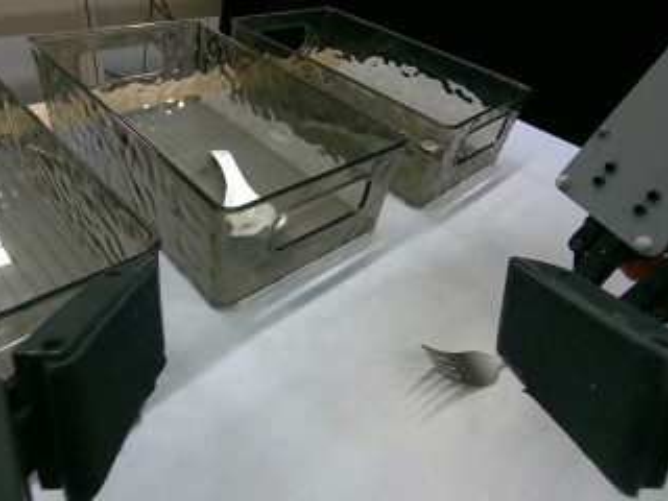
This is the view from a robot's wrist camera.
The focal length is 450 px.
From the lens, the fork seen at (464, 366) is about 270 millimeters away.
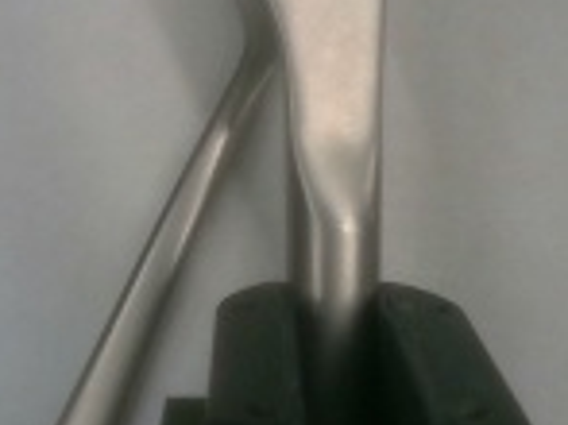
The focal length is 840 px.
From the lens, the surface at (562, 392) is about 129 millimeters away.
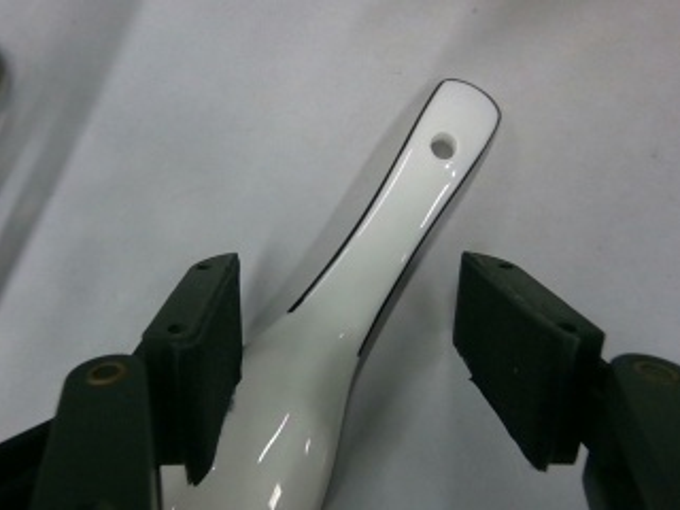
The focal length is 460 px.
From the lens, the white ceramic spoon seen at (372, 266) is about 111 millimeters away.
